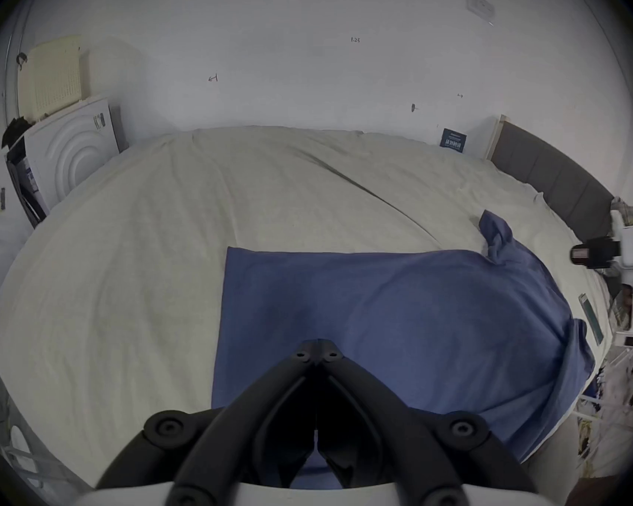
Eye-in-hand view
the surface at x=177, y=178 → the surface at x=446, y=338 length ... 0.59 metres
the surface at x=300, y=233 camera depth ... 0.31 metres
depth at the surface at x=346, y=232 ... 0.32 metres
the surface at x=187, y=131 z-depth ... 0.84 metres
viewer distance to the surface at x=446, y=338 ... 0.20 metres
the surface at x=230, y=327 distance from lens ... 0.20 metres
